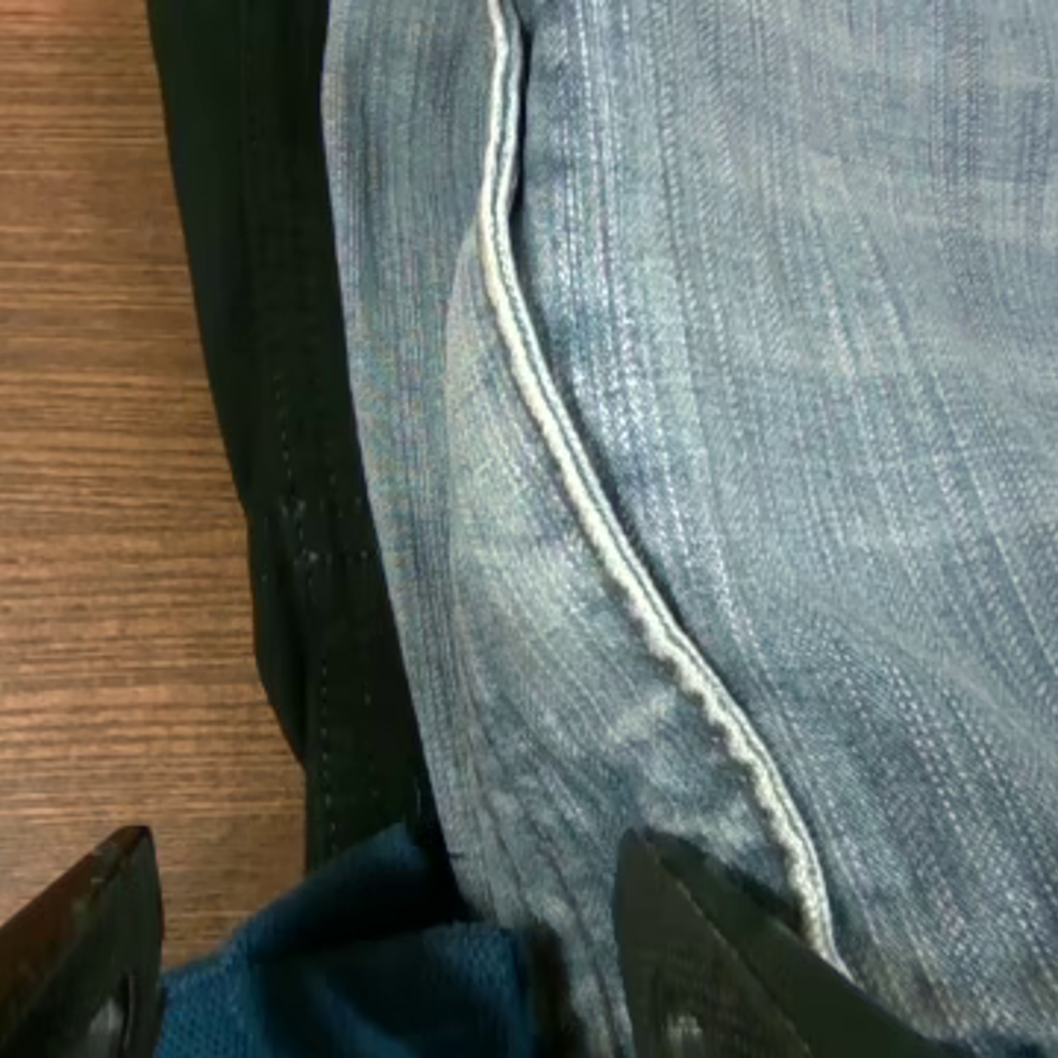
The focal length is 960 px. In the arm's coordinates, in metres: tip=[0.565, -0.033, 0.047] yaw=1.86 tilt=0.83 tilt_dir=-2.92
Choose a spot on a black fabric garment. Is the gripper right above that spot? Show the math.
Black fabric garment: pixel (233, 45)
Going straight down, the gripper lands at: (392, 889)
Offset right in the image ≈ -0.031 m
Offset up in the image ≈ 0.139 m
Image right, in the arm's axes = (cos(yaw), sin(yaw)) = (cos(1.86), sin(1.86)) = (-0.285, 0.958)
Image up, in the arm's axes = (-sin(yaw), cos(yaw)) = (-0.958, -0.285)
Move = offset right × image right + offset up × image up = -0.031 × (-0.285, 0.958) + 0.139 × (-0.958, -0.285) = (-0.124, -0.069) m
Goal = tip + move = (0.565, -0.033) + (-0.124, -0.069) = (0.441, -0.102) m
Distance to move = √((-0.124)² + (-0.069)²) = 0.142 m
Lined up (within 0.02 m)? 0.142 ≥ 0.02, so no
